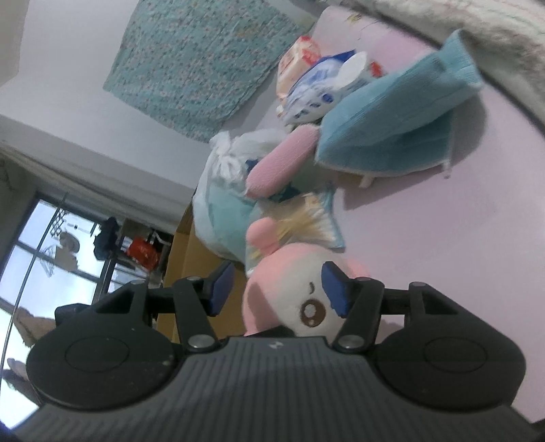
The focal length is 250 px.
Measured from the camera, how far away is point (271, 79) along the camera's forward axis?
1.683 meters

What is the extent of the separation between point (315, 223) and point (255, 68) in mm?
1714

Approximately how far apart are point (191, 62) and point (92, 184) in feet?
4.205

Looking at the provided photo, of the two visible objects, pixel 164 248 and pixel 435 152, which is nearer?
pixel 435 152

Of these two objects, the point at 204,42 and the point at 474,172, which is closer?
the point at 474,172

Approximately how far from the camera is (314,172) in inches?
12.58

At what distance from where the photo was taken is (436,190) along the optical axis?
0.526ft

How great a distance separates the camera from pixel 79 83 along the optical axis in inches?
65.74

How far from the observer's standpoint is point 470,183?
13.4 cm

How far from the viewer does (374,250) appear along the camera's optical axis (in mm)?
201

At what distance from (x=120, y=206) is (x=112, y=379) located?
2326mm

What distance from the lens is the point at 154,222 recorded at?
204.1 centimetres

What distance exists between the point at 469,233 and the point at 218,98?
6.478 feet

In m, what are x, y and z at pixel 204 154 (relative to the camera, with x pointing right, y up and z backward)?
(-0.615, 0.495, -2.092)

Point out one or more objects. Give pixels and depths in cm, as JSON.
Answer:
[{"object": "cardboard box", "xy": [190, 251], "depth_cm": 39.0}]

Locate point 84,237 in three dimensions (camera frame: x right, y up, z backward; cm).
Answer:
(-249.3, -33.9, -262.8)

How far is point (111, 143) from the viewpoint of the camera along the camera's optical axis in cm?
169.2

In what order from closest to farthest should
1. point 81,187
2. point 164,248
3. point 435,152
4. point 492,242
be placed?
point 492,242 → point 435,152 → point 81,187 → point 164,248
